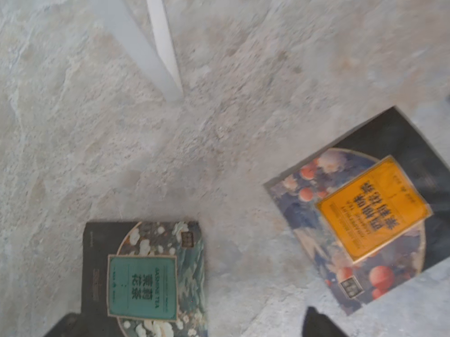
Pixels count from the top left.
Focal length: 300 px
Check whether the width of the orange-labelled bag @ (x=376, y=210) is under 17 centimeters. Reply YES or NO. YES
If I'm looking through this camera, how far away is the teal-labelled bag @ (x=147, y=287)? 19.4 centimeters
